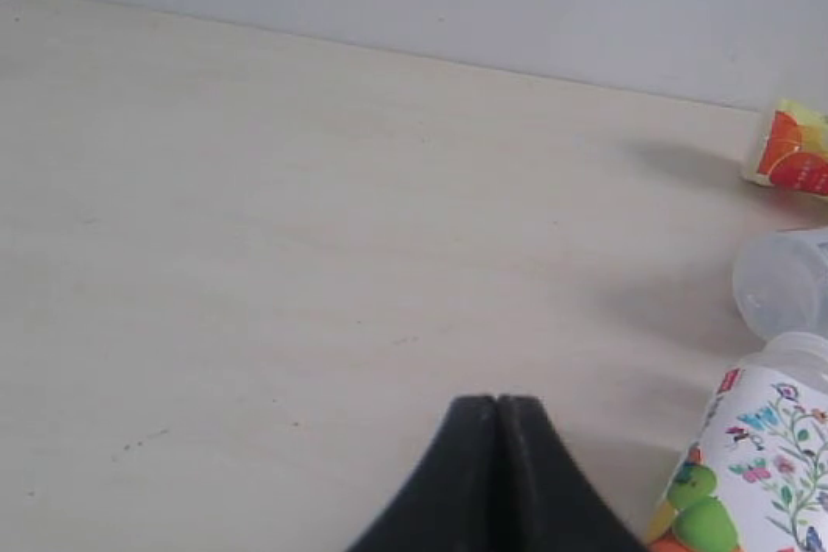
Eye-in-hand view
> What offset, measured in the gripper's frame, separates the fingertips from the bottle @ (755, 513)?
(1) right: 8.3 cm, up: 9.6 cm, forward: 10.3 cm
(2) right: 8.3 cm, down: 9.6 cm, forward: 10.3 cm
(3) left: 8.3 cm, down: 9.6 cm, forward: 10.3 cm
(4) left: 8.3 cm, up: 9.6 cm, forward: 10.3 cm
2
